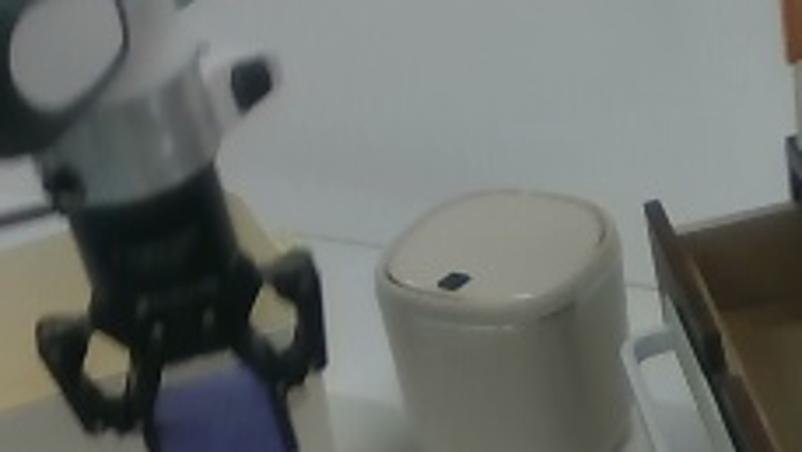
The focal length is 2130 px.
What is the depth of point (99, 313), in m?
1.023
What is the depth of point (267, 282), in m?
1.045
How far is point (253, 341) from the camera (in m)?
1.049
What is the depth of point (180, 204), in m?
0.981
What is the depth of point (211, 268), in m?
1.004
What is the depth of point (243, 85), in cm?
101.1
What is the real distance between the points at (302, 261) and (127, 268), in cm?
9.5
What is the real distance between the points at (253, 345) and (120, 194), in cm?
11.8
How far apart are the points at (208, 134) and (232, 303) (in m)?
0.095
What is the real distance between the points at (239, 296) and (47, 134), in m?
0.179
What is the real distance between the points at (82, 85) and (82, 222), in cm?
12.1
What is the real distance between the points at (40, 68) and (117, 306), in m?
0.191
